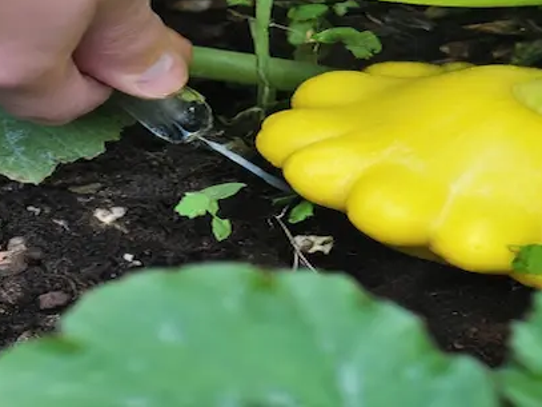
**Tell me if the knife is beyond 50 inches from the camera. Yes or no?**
no

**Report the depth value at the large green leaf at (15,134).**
25.0 inches

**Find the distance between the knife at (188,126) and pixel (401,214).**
3.7 inches

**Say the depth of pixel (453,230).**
23.3 inches

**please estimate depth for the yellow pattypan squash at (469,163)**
23.8 inches

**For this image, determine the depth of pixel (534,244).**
23.3 inches

